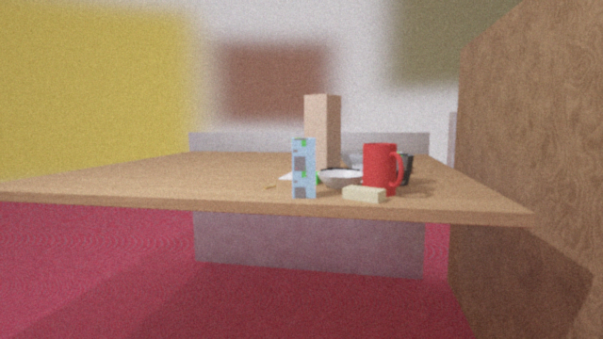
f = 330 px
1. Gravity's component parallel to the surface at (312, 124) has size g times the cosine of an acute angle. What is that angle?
0°
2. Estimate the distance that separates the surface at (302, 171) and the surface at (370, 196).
150 mm
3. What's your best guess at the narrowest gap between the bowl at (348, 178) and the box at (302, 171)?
58 mm
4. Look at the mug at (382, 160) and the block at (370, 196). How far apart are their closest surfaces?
12 mm
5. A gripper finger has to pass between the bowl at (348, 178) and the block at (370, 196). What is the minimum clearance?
35 mm
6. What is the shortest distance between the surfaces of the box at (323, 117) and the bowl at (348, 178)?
101 mm
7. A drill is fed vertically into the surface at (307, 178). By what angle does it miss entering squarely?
90°
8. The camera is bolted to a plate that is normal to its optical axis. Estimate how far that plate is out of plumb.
8°
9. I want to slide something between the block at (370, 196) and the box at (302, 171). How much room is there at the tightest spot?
58 mm
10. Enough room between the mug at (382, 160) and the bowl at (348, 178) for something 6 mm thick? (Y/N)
Y
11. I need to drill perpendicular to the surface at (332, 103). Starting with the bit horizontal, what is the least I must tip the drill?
0°
